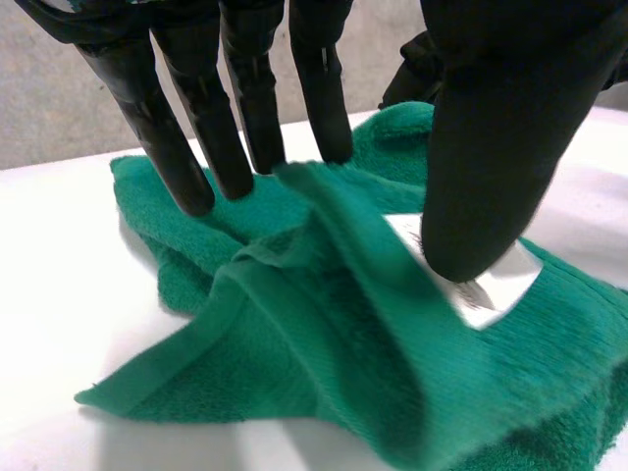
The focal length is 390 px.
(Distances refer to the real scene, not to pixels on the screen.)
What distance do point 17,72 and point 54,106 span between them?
0.06m

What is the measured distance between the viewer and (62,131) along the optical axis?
600 millimetres

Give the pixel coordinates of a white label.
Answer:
(505, 290)

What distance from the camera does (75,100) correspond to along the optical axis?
0.59 m

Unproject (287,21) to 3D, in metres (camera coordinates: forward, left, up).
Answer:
(0.667, 0.049, 0.380)

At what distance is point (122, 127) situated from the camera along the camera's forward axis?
630 mm

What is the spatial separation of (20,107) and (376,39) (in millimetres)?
617

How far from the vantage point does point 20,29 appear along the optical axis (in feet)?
1.73

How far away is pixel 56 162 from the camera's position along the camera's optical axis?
1.999 feet

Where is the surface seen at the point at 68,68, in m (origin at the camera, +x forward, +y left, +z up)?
(0.568, 0.367, 0.254)

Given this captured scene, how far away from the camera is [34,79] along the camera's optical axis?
558 millimetres

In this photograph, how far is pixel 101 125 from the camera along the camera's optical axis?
24.33 inches

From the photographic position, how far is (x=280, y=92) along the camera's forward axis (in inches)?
28.16

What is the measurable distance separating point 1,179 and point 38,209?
0.16 metres
